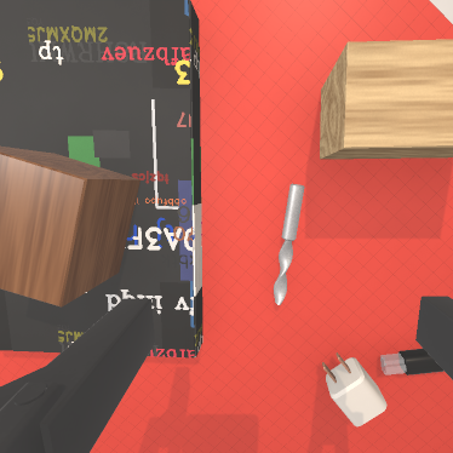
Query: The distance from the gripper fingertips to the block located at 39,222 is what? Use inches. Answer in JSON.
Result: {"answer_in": 4.8}
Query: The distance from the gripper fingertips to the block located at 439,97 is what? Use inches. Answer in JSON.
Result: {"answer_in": 4.7}
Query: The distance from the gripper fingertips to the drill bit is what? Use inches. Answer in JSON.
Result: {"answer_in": 3.6}
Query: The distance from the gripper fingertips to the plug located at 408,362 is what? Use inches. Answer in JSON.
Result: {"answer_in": 6.1}
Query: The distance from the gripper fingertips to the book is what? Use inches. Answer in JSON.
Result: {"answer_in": 6.5}
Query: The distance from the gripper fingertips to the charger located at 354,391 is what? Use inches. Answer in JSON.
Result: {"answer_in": 5.2}
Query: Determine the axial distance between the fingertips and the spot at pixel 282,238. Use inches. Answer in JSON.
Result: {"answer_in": 3.7}
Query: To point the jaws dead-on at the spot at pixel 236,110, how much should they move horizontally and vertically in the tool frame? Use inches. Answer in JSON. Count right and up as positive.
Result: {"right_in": -1.0, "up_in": 3.6}
